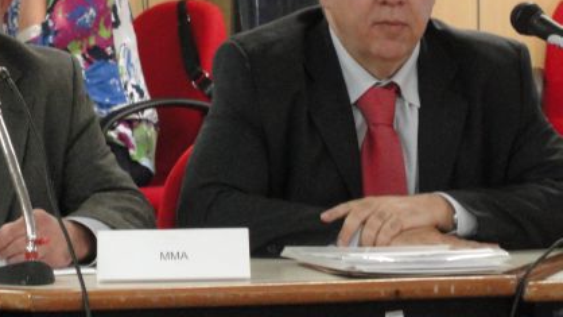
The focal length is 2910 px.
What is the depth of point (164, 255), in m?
4.046
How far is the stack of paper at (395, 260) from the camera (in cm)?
413.4
